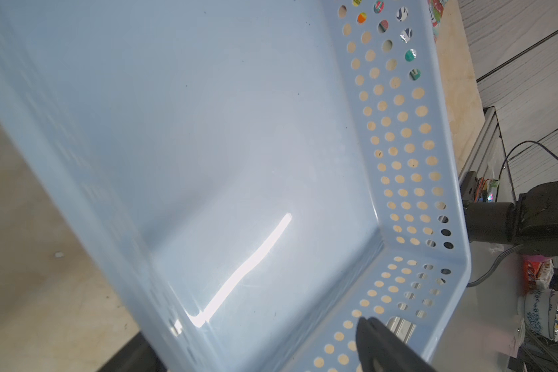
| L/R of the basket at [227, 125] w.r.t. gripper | Left. |
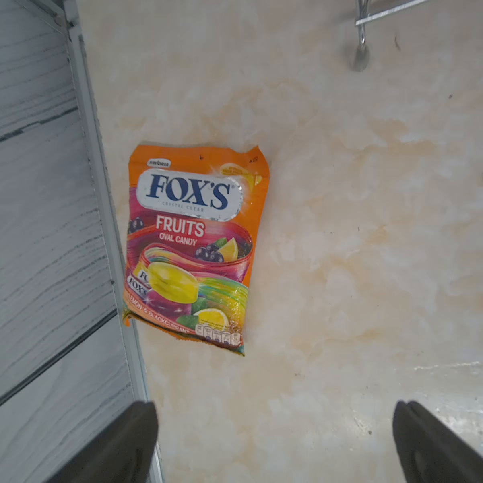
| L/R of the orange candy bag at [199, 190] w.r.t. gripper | Left. |
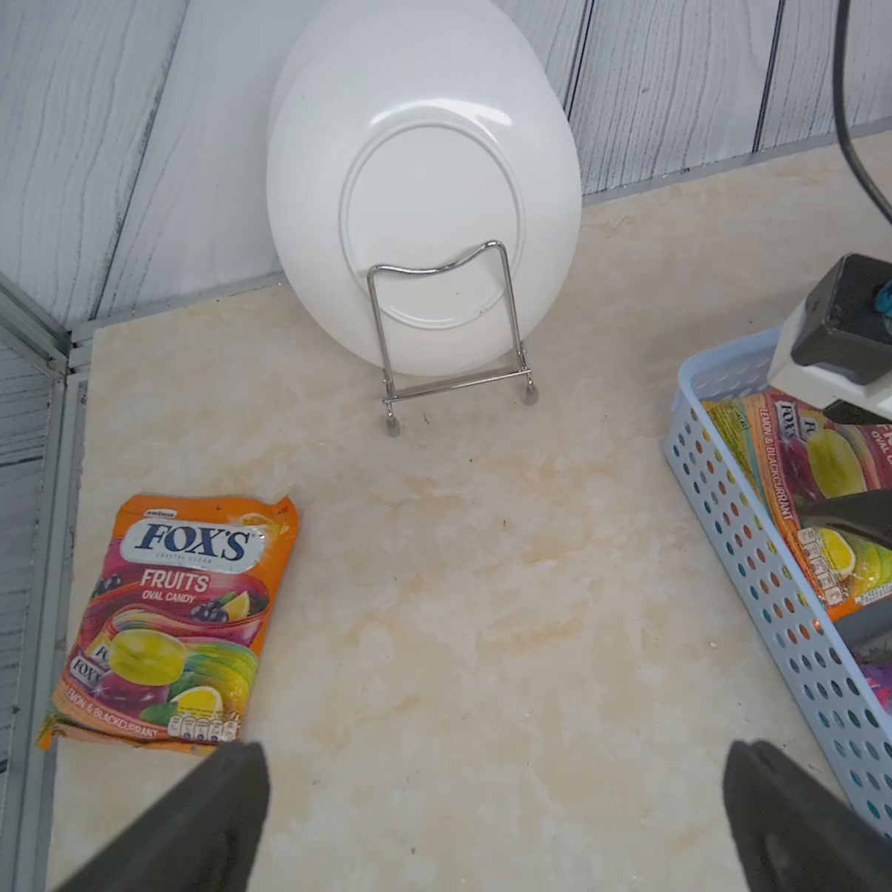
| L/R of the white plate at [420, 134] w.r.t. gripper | Left. |
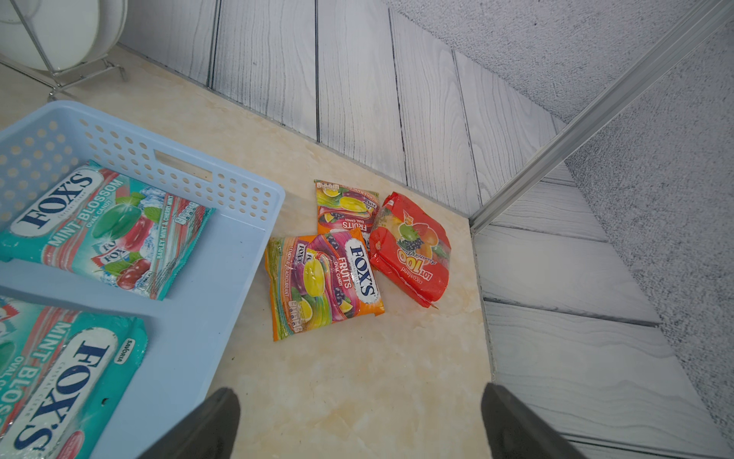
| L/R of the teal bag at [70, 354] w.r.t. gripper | Left. |
